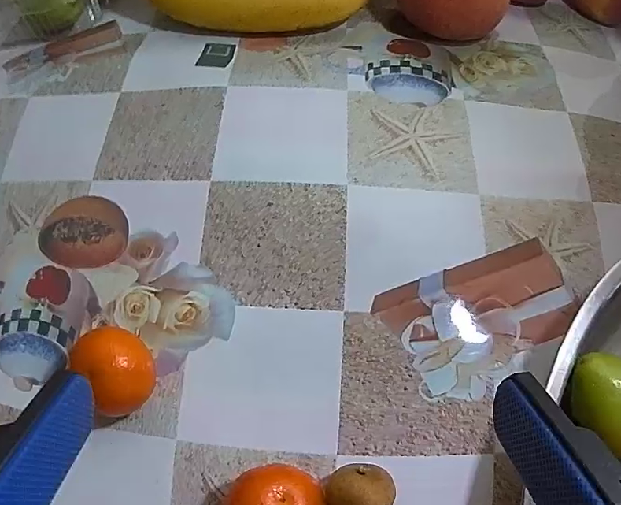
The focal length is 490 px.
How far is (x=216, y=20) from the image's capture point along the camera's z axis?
27.1 centimetres

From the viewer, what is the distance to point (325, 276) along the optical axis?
8.55 inches

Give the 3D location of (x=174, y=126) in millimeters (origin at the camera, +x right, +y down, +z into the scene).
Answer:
(-74, -69, 251)

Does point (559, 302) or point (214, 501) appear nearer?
point (214, 501)

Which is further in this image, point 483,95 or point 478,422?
point 483,95

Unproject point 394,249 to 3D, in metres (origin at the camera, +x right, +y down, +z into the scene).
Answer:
(0.039, -0.001, 0.221)

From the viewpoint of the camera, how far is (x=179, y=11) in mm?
272

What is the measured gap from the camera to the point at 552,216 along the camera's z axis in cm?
22.7

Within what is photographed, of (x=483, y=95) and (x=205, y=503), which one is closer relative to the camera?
(x=205, y=503)

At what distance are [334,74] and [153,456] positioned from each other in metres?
0.221

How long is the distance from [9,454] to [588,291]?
0.785 ft

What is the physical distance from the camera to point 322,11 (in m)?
0.265

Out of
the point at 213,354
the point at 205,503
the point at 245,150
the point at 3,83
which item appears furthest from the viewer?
the point at 3,83

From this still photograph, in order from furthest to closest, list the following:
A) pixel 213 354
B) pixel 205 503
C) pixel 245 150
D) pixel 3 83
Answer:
pixel 3 83, pixel 245 150, pixel 213 354, pixel 205 503

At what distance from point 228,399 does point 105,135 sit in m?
0.162

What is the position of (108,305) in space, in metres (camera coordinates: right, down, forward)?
(-0.095, 0.026, 0.213)

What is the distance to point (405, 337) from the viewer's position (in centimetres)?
20.6

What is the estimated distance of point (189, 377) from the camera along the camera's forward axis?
0.200 meters

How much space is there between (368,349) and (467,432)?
0.057 meters

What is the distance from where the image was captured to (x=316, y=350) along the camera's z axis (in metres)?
0.204

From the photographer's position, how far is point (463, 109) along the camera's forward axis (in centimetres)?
25.5

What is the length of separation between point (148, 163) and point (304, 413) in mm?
149

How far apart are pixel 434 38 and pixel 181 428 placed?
26.8cm
